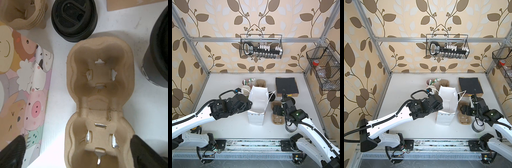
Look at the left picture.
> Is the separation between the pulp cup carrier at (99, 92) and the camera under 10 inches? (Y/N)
Y
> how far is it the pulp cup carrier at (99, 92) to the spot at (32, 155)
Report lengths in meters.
~0.170 meters
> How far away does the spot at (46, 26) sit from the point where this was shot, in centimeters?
~25.8 centimeters
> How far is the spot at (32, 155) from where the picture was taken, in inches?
~8.6 inches
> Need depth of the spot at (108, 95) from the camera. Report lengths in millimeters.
~187 millimeters
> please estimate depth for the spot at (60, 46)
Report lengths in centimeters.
~24.6 centimeters
